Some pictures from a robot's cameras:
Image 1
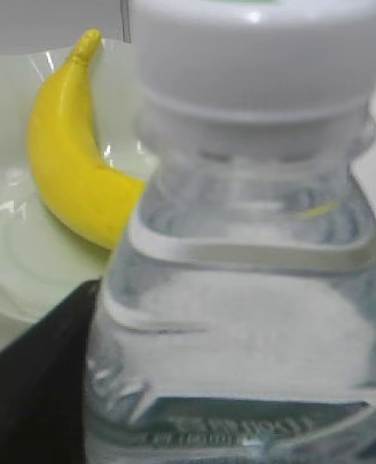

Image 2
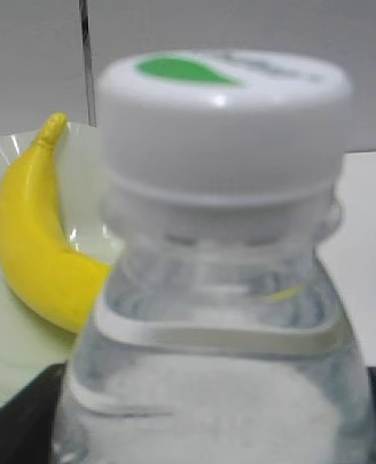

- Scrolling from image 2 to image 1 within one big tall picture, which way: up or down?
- down
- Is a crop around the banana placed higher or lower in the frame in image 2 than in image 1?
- lower
